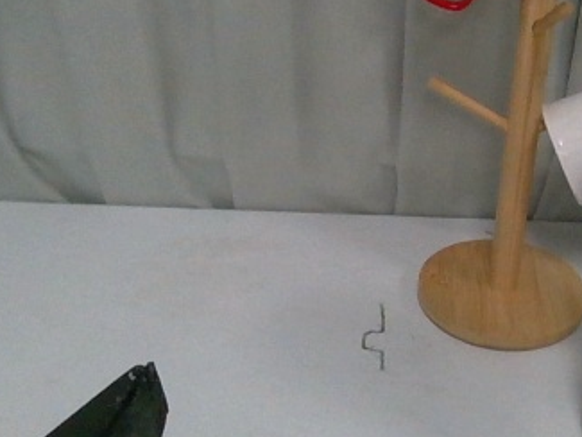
(1) I need the depth offset of the point at x=265, y=201 relative to the point at x=342, y=20, please. Roughly is fine. Reply in plain English.
Solution: From the camera, the point at x=265, y=201 is more distant than the point at x=342, y=20 by 5 in.
(2) For the point at x=215, y=106 and the point at x=63, y=199, whose distance to the camera is larger? Reply in plain English.
Solution: When the point at x=215, y=106 and the point at x=63, y=199 are compared by camera distance, the farther is the point at x=63, y=199.
(3) Find the depth of the point at x=29, y=317. Roughly is fine. Reply in plain English.
Solution: From the lens, the point at x=29, y=317 is about 21 in away.
